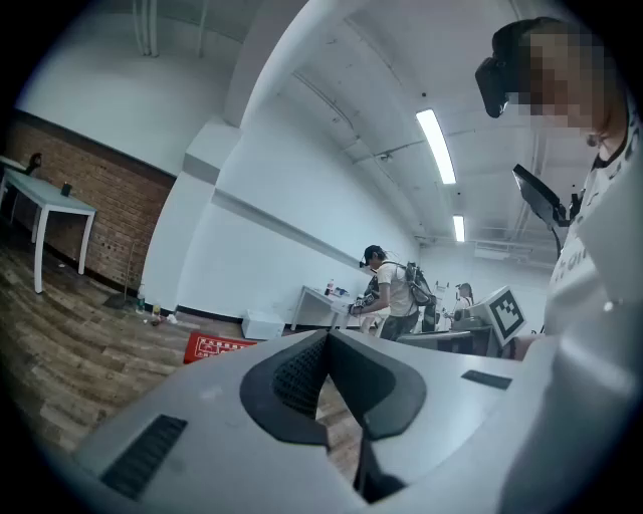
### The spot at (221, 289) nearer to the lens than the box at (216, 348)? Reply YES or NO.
NO

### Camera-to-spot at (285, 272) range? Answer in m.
2.10 metres

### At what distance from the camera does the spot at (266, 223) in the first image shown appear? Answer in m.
1.87 metres

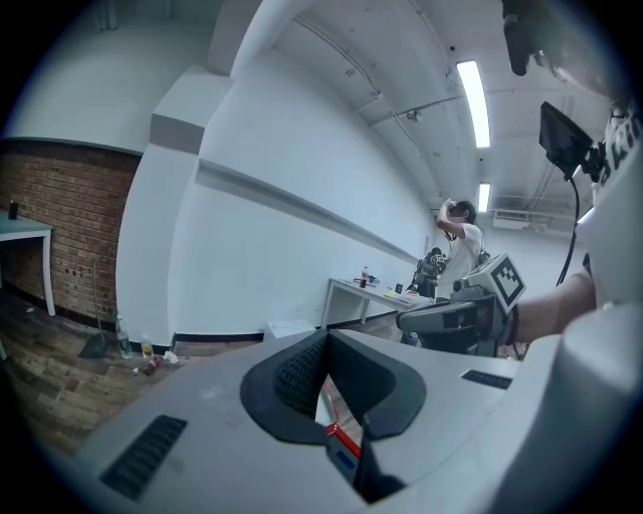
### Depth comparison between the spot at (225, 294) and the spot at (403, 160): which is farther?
the spot at (403, 160)

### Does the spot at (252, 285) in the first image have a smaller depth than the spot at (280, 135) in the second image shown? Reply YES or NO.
NO

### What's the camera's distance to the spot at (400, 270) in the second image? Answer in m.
3.17 metres

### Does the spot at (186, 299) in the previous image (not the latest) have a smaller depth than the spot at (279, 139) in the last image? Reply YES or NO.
NO

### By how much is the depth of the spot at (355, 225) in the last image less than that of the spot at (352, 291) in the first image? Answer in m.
1.12 metres

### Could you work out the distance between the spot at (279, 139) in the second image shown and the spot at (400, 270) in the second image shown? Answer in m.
3.22 metres

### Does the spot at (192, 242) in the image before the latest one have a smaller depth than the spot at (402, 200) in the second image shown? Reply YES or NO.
YES

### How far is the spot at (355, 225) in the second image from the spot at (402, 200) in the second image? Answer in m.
1.44 metres

